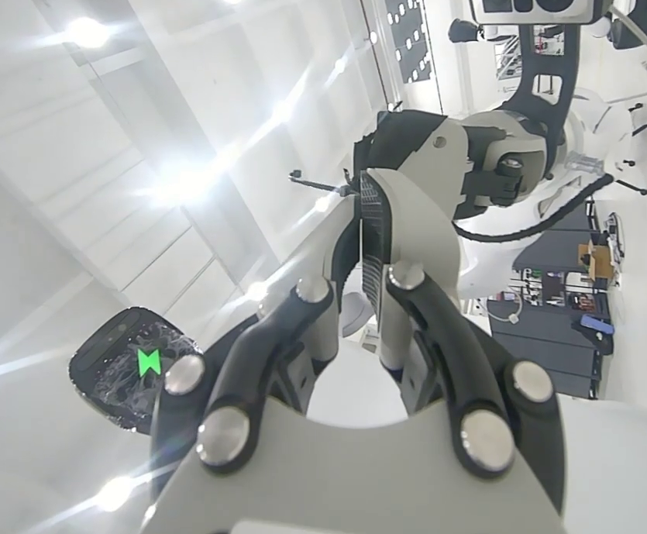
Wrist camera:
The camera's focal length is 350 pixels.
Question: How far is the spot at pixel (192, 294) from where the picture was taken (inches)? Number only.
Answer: 164.1

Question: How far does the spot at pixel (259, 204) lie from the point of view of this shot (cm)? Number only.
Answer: 474.0

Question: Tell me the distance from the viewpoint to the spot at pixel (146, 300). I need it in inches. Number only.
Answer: 143.1

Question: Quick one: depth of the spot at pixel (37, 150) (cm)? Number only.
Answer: 263.9

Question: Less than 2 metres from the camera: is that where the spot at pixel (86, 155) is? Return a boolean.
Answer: False

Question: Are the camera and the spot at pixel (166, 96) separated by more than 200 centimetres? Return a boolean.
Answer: True

